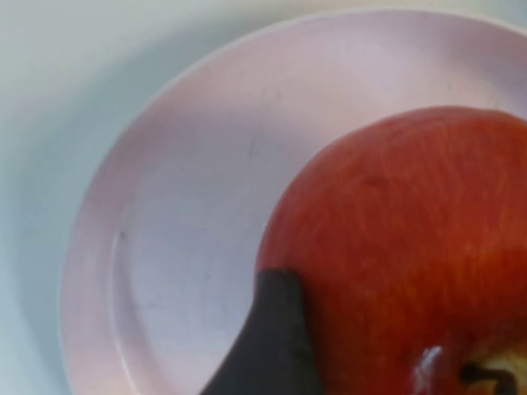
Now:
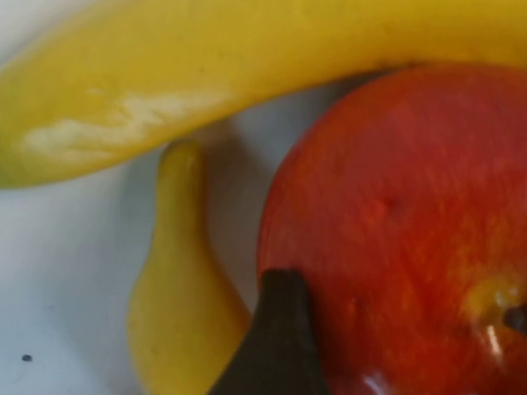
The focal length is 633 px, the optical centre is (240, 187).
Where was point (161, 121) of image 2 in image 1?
out of view
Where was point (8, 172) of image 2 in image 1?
out of view
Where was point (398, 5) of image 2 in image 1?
out of view
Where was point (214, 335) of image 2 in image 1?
out of view
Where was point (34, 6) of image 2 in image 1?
out of view
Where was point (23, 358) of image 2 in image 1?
out of view
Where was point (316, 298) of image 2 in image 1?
on the gripper
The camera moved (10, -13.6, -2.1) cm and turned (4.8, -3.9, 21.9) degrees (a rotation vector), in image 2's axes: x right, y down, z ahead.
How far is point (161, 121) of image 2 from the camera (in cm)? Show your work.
Same point in image 1: out of view, so can't triangulate
Depth ≈ 14.6 cm
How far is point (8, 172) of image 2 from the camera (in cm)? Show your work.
Same point in image 1: out of view, so can't triangulate
Depth ≈ 15.6 cm
